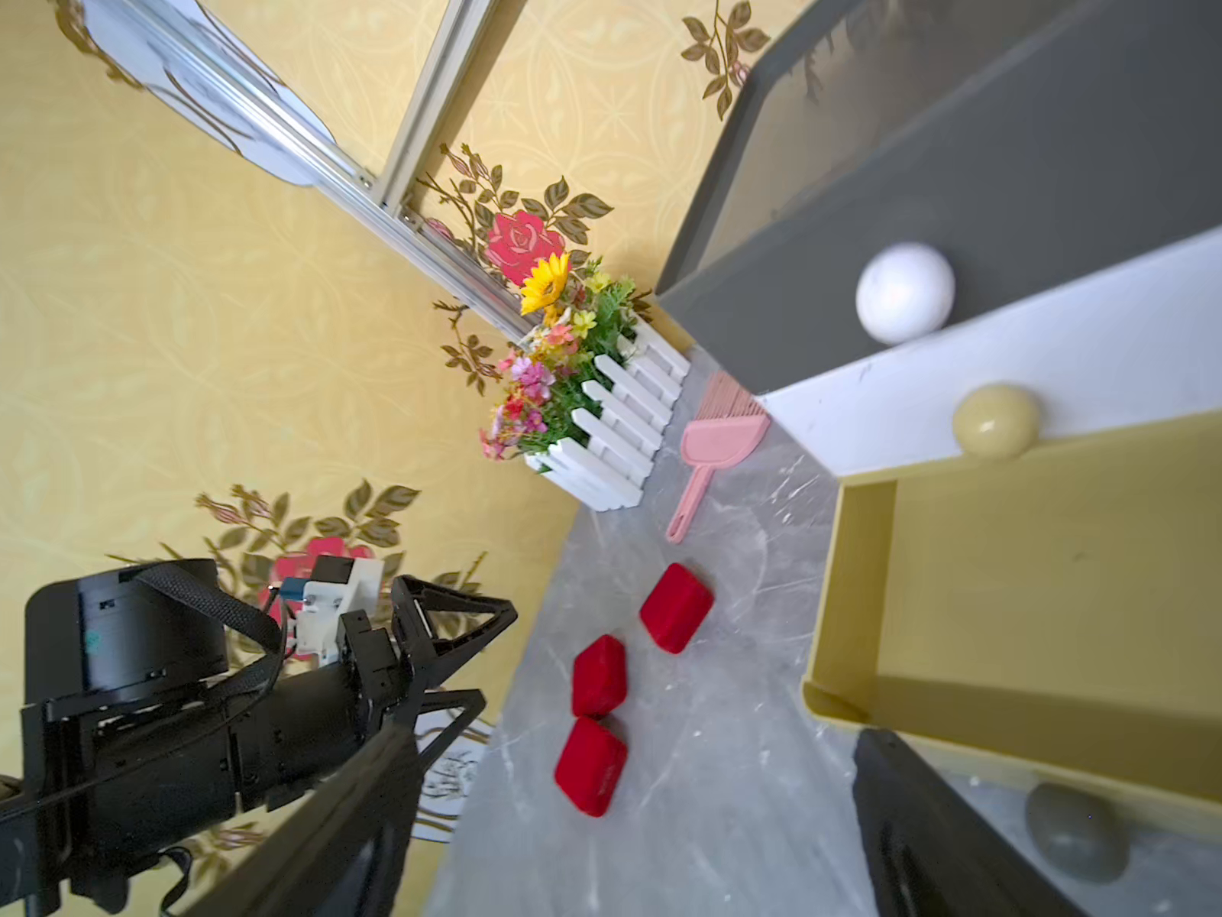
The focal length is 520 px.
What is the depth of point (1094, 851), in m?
0.170
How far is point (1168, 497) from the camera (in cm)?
23.0
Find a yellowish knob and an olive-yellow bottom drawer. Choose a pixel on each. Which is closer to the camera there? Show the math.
Yellowish knob: pixel (1000, 418), depth ~ 19.0 cm
Olive-yellow bottom drawer: pixel (1081, 609), depth ~ 23.4 cm
Compare the depths: 19.0 < 23.4
Closer: yellowish knob
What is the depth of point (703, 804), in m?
0.329
